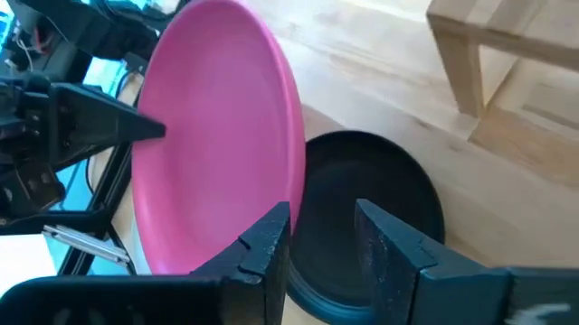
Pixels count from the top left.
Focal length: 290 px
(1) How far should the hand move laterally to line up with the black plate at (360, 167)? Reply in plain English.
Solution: Roughly 2 inches right for the black plate.
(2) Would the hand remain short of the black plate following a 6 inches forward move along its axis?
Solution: yes
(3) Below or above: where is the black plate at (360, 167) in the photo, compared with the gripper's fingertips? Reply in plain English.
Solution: The black plate at (360, 167) appears above the gripper's fingertips in the photo.
